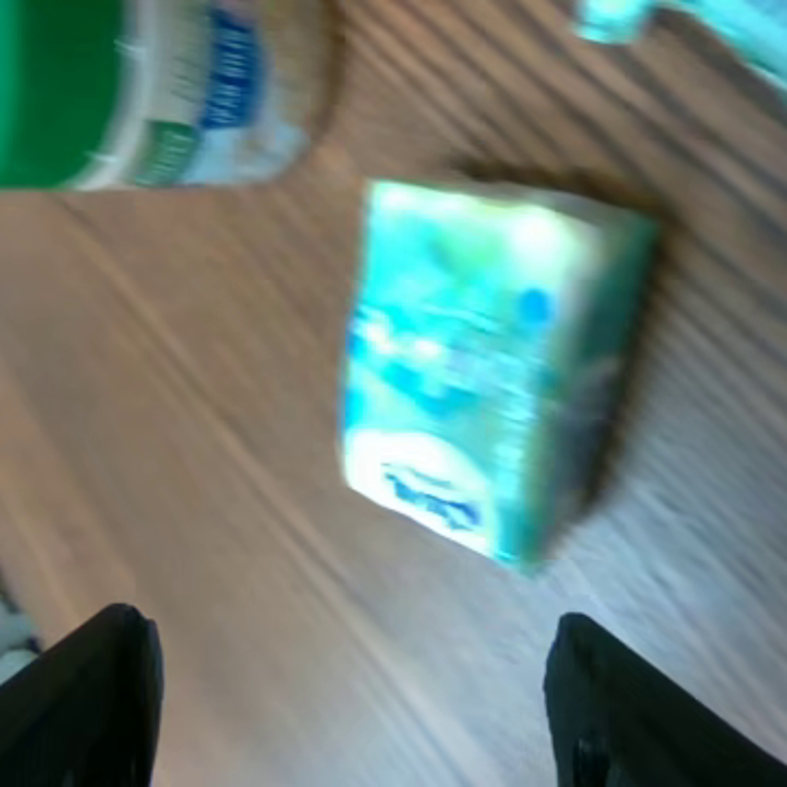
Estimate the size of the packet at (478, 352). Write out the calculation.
Physical size: about 7.3 cm
Edges: (434, 529), (519, 189)
Size in pixels = sqrt((519 - 434)^2 + (529 - 189)^2) = 350 px
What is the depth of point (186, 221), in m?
0.232
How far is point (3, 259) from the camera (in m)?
0.329
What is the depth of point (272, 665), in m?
0.262
